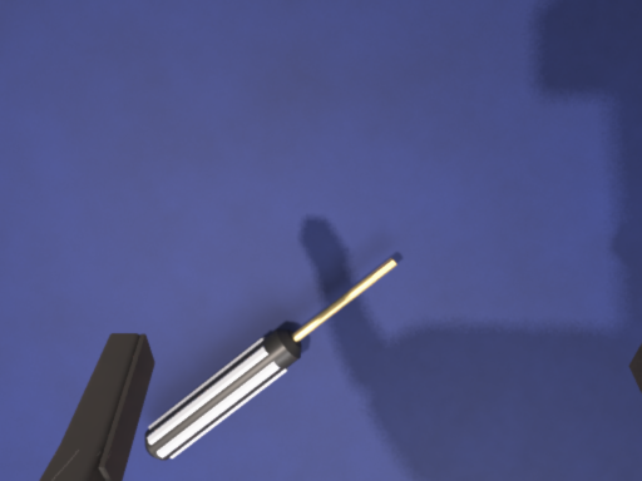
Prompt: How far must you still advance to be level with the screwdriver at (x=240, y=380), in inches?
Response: 2.0 in or so.

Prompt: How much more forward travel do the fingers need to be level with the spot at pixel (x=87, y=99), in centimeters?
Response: 12.6 cm or so.

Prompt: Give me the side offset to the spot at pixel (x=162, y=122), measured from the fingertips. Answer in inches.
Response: Looks like 3.1 in left.

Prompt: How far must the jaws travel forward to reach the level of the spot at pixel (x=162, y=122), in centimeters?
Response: About 12.0 cm.

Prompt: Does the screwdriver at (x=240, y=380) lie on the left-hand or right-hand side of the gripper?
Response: Left for the screwdriver at (x=240, y=380).

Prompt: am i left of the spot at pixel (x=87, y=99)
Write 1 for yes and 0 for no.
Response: 0

